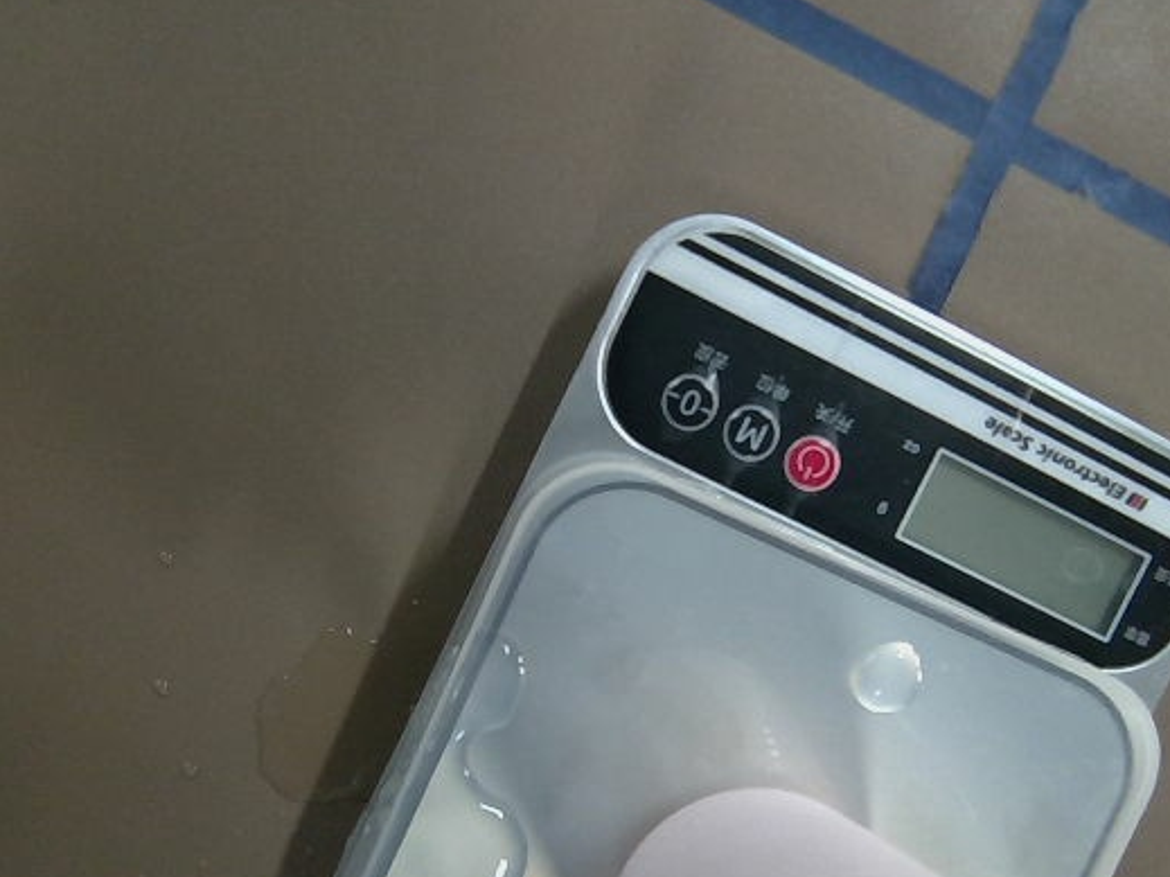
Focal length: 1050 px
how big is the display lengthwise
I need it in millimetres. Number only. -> 53
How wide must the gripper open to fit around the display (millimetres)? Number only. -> 21
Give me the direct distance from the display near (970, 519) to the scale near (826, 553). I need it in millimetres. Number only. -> 37
